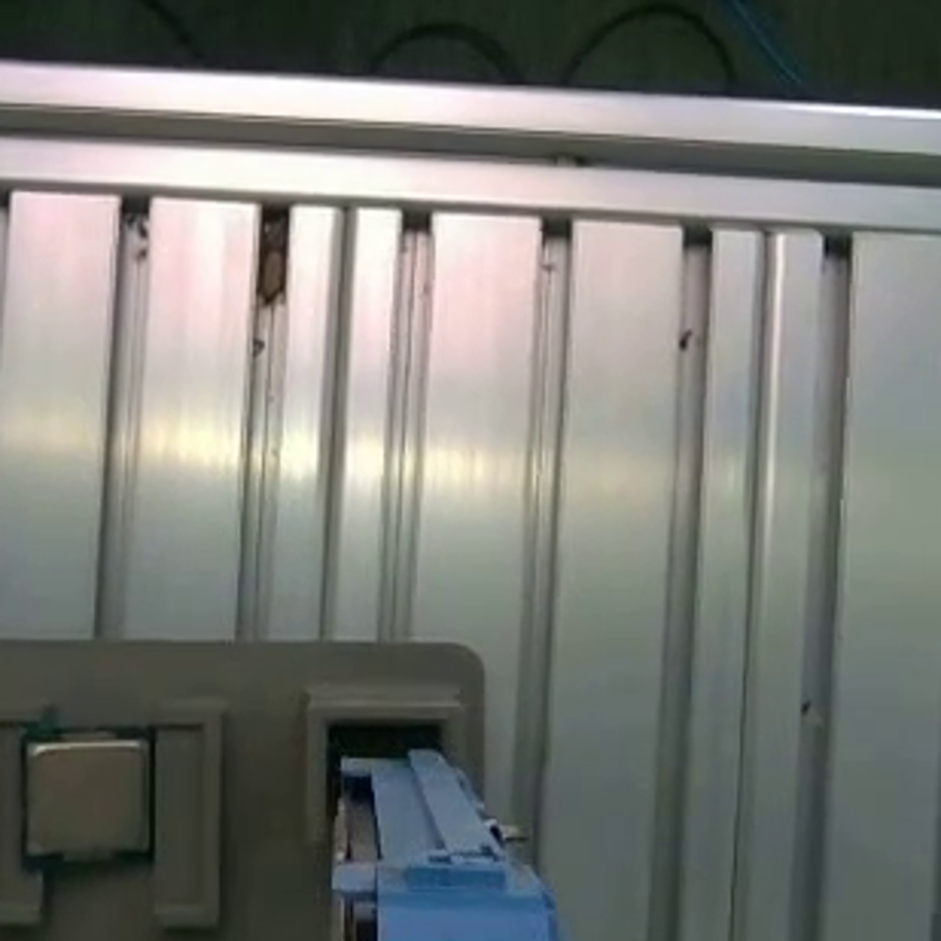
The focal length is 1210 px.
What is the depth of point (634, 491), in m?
0.340
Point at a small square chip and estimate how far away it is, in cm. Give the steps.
Position in the image: (86, 793)
Edges: (25, 797), (150, 797)
Span in pixels = 150 - 25 = 125 px
True span ≈ 3.3 cm
Depth = focal length · true span / span in pixels = 1210 · 3.3 / 125 = 31.9 cm
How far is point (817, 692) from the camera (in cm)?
34.1
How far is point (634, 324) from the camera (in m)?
0.342
